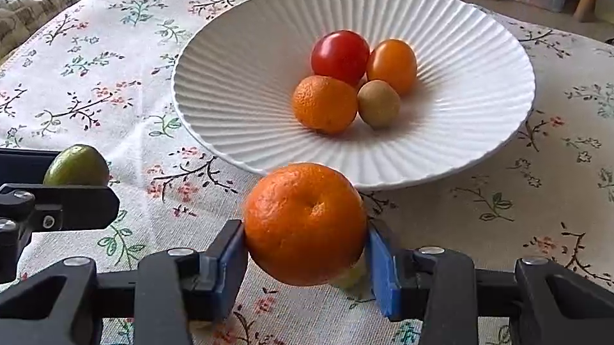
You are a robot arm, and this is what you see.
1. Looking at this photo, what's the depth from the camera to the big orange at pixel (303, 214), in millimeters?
127 mm from the camera.
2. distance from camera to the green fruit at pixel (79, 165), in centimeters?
Approximately 18.0 cm.
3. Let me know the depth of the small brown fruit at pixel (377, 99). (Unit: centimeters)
Roughly 26.4 cm from the viewpoint.
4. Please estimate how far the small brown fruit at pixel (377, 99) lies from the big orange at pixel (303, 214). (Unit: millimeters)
It comes to 148 mm.
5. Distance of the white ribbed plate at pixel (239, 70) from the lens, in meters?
About 0.295 m from the camera.
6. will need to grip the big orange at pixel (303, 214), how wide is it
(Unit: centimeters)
Roughly 3.4 cm.
